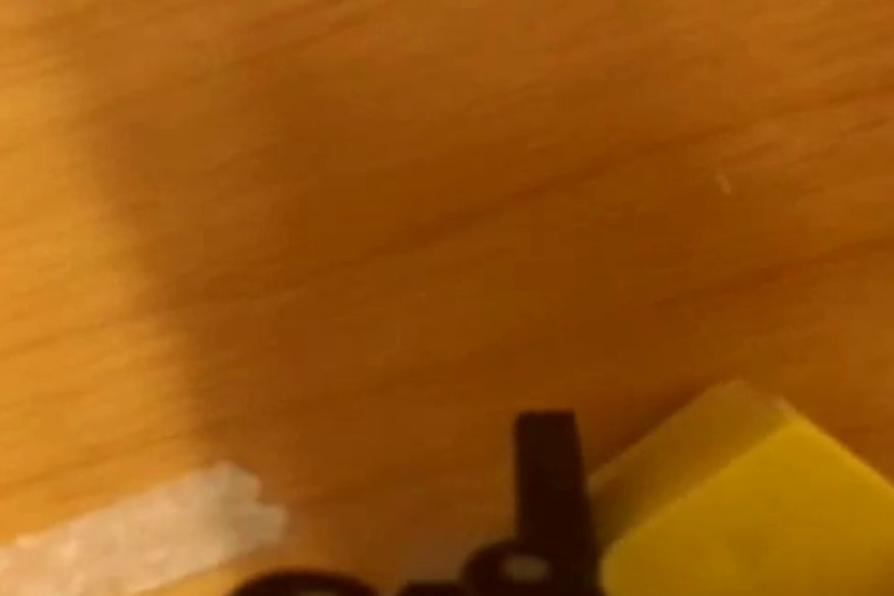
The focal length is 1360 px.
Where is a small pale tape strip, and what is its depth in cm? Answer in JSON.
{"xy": [173, 530], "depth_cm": 18.6}
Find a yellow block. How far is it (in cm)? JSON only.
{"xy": [789, 572], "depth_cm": 14.7}
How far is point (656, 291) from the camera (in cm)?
18.2
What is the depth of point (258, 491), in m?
0.19
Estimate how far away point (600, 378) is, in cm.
18.3
